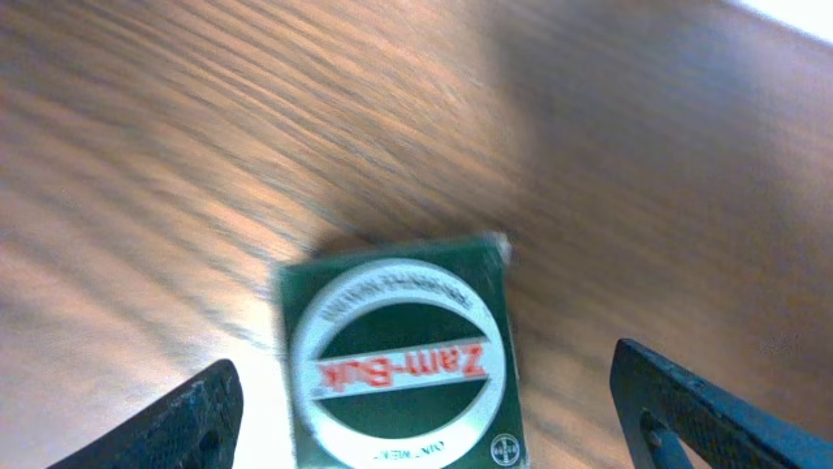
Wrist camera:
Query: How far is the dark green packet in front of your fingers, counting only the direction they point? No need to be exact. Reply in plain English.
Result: That'd be 12 millimetres.
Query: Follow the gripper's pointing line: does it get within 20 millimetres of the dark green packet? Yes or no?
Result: Yes
